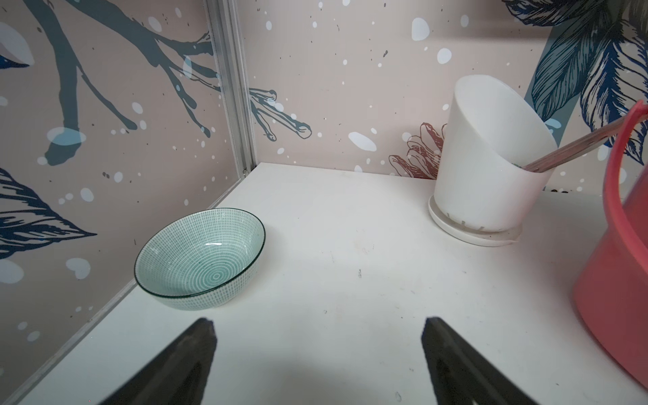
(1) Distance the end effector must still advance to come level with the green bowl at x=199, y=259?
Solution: 5.3in
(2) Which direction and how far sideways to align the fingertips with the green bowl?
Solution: 5.3in left
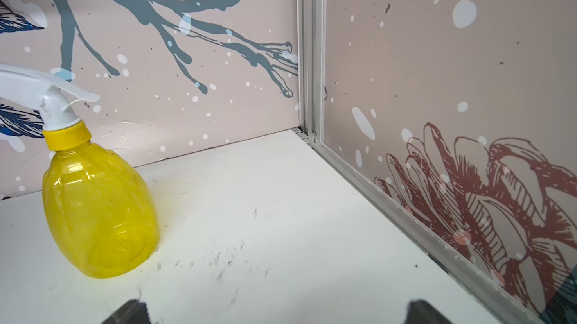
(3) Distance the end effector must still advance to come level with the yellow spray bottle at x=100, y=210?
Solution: 5.0in
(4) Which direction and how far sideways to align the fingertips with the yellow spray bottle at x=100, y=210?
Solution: 6.2in left
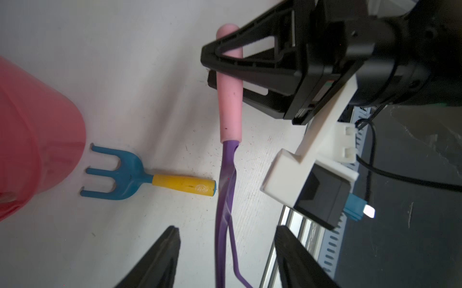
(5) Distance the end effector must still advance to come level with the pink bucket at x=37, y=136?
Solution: 2.8in
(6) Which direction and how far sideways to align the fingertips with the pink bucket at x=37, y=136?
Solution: 6.9in left
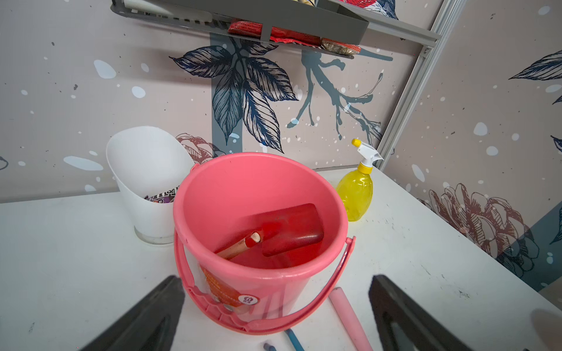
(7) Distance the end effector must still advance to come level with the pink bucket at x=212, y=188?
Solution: 7.6in
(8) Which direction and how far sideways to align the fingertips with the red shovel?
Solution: 0.6in right
